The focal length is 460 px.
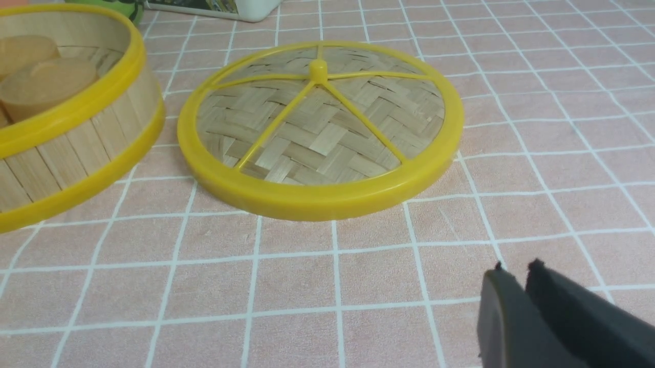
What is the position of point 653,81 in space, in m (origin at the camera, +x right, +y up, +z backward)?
(0.291, 0.096, -0.415)

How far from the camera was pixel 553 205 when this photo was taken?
0.311m

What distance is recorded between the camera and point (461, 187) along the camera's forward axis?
1.076 ft

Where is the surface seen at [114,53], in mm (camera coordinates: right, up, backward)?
(-196, 124, -429)

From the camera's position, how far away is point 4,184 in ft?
0.954

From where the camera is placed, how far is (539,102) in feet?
1.307

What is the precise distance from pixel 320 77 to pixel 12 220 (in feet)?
0.773

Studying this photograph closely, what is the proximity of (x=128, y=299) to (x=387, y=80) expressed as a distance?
24.7cm

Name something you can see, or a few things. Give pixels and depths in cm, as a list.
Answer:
- lid [320,133]: 33.0 cm
- basket [77,133]: 30.7 cm

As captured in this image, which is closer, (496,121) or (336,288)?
(336,288)

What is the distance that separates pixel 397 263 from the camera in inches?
11.13

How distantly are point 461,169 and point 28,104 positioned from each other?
0.297m

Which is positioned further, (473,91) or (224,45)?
(224,45)

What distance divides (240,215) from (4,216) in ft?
0.500

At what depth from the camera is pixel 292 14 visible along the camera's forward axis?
55.2cm

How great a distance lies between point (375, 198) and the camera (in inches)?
11.91

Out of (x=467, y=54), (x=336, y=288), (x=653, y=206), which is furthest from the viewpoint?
(x=467, y=54)

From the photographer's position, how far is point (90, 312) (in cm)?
26.6
